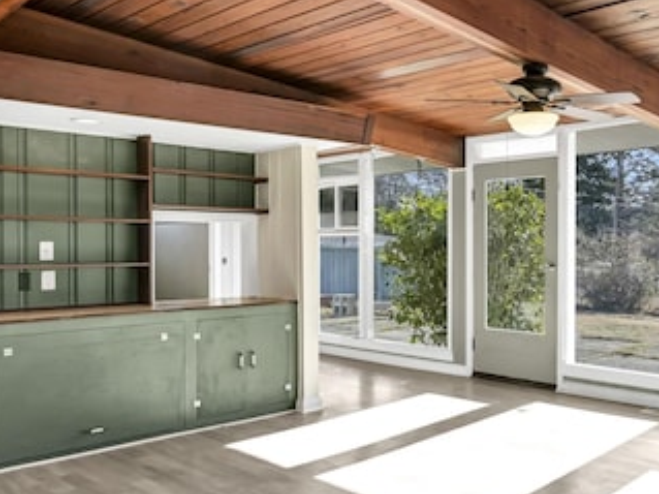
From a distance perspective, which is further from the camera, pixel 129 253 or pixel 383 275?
pixel 383 275

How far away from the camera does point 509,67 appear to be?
4.55m

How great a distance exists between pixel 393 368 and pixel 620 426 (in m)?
3.05

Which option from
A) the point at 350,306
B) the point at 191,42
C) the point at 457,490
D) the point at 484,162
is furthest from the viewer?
the point at 350,306

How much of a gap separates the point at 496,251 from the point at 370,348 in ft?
6.68

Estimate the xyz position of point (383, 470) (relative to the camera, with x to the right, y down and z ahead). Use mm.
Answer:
(329, 1332, 4321)

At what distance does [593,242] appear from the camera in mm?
6234

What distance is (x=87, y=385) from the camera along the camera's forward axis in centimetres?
500

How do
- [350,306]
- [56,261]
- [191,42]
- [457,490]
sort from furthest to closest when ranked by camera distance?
[350,306]
[56,261]
[191,42]
[457,490]

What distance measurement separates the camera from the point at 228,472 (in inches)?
176

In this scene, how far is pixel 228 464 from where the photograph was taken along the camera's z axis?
4626mm

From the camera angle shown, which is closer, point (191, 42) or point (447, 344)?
point (191, 42)

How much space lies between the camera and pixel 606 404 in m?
5.82

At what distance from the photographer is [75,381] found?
4952 millimetres

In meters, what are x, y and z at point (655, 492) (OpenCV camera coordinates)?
(1.76, 1.34, 3.69)

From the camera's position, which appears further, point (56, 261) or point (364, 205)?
point (364, 205)

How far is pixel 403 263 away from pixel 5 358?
13.9ft

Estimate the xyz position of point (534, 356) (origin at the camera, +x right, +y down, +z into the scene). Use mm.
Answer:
(1953, 1048, 6703)

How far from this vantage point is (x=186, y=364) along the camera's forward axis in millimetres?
5426

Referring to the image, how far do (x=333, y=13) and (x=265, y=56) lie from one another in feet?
3.49

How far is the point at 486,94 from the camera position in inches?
212

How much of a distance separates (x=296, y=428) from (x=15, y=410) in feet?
5.90

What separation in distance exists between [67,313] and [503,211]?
3.97 m
